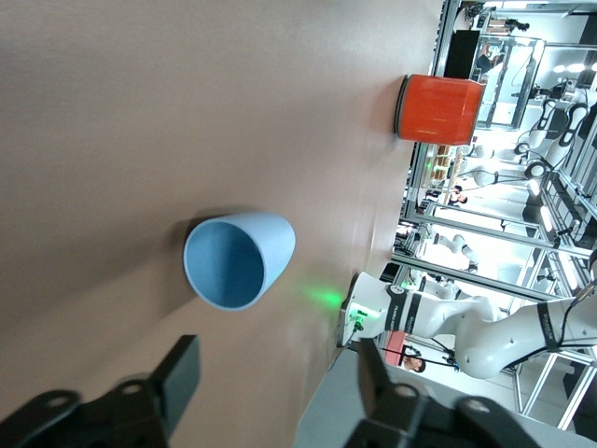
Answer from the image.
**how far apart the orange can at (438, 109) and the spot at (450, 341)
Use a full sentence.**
In the real scene, the orange can at (438, 109) and the spot at (450, 341) are separated by 60.2 cm, point to point.

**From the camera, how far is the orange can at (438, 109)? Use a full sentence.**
In camera coordinates, the orange can at (438, 109) has a depth of 95.1 cm.

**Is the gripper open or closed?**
The gripper is open.

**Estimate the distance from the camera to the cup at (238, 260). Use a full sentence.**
The camera's distance to the cup at (238, 260) comes out to 36.8 cm.

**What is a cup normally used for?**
Holding drinks

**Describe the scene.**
A light blue cup and an orange-red cylindrical object are on a plain tan surface, with dark gripper fingers in the foreground. Beyond the surface are white robot arms, metal frames and a few people in a bright lab-like space. A green light glows on the nearest white arm.

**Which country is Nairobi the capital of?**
Kenya

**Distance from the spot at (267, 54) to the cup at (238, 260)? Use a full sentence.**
The direct distance between the cup at (238, 260) and the spot at (267, 54) works out to 20.8 cm.

